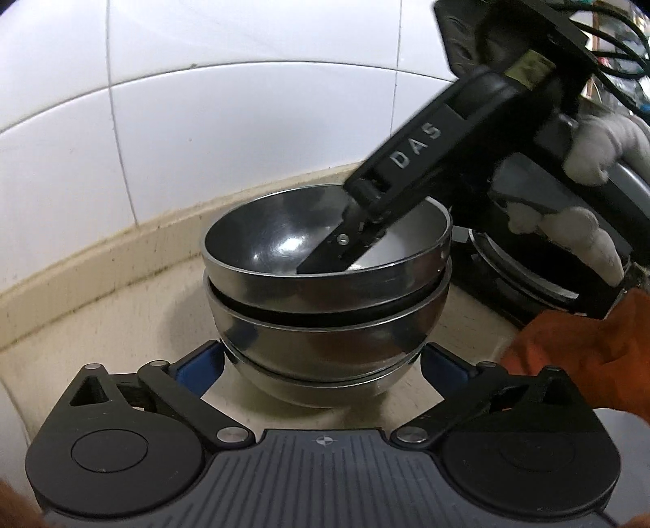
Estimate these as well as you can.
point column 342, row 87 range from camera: 29.3 cm.
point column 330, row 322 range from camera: 9.0 cm.
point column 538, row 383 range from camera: 7.2 cm.
